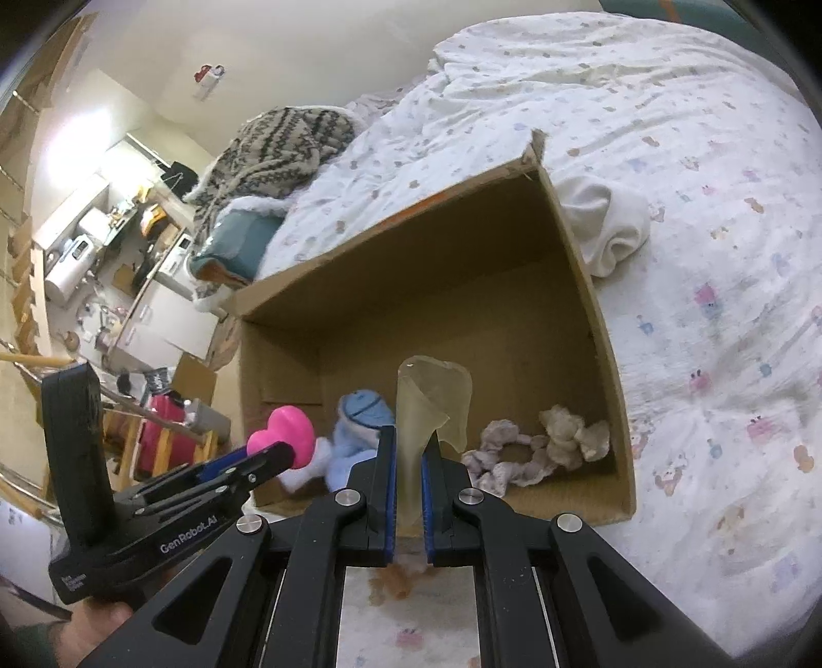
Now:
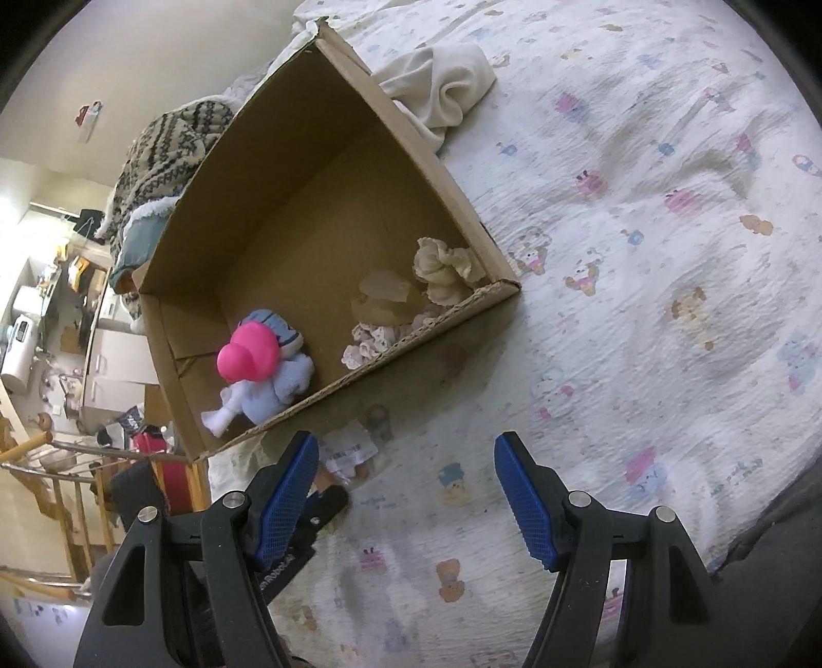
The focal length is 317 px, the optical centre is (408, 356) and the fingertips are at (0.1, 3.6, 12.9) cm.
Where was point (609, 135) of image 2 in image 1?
[729, 343]
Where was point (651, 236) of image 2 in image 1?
[727, 455]
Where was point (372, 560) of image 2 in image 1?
[409, 638]
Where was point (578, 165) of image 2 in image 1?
[696, 363]
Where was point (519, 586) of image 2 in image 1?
out of view
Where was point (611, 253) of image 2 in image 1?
[694, 459]
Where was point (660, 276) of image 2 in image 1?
[722, 496]
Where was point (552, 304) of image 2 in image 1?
[640, 494]
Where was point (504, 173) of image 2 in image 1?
[638, 352]
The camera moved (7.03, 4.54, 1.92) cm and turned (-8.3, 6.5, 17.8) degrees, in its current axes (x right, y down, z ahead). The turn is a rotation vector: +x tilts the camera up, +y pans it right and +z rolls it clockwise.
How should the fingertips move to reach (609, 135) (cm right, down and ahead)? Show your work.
Match in image 1: (729, 343)
Lens distortion: too large to triangulate
Estimated depth ≈ 14.0 cm
Right of the camera ≈ 13.4 cm
Down from the camera ≈ -14.8 cm
From the fingertips = (right, down, depth) − fingertips = (13.4, -14.8, 14.0) − (0.1, 3.6, 12.9) = (13.3, -18.4, 1.1) cm
Between the fingers? no
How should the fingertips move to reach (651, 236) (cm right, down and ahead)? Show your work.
Match in image 1: (727, 455)
Lens distortion: too large to triangulate
Estimated depth ≈ 12.4 cm
Right of the camera ≈ 13.0 cm
Down from the camera ≈ -6.4 cm
From the fingertips = (right, down, depth) − fingertips = (13.0, -6.4, 12.4) − (0.1, 3.6, 12.9) = (12.9, -10.0, -0.5) cm
Between the fingers? no
